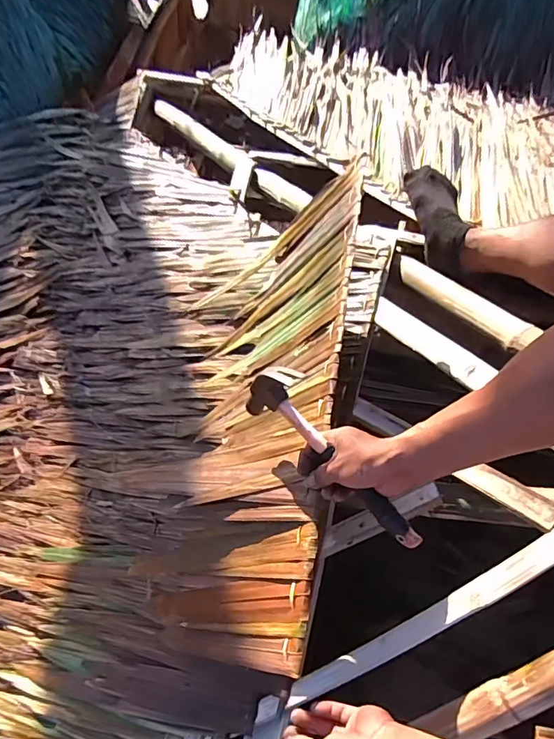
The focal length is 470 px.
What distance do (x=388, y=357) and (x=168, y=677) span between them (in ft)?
2.129

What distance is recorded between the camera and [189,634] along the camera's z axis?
606 millimetres

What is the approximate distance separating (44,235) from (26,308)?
9.92 inches

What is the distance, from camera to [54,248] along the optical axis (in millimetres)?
1602

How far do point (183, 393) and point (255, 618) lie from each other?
0.583 metres

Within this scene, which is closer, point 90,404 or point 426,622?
point 426,622

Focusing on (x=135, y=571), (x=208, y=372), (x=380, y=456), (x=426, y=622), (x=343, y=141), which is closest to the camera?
(x=380, y=456)

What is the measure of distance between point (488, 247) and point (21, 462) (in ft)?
4.010

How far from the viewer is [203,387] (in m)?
0.986

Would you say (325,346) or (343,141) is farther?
(343,141)

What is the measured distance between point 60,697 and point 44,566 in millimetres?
284

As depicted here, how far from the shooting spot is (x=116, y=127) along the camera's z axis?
2.058m

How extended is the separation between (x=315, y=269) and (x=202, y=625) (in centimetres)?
55.2

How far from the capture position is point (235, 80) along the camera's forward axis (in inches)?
79.89

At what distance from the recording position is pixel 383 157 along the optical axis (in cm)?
127.2

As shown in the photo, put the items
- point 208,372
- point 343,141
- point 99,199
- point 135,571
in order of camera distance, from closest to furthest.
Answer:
point 135,571, point 208,372, point 343,141, point 99,199

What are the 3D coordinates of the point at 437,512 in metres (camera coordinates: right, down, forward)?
(0.237, 0.214, 0.639)

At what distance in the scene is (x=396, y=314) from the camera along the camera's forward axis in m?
0.823

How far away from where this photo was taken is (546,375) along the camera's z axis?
33.4cm

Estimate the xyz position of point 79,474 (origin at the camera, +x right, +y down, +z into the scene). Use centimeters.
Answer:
(-45.6, 26.1, 112.1)

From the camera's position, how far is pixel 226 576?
579 millimetres

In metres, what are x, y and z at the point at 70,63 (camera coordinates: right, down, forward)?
(-0.900, -1.313, 2.534)

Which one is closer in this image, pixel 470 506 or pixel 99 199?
pixel 470 506
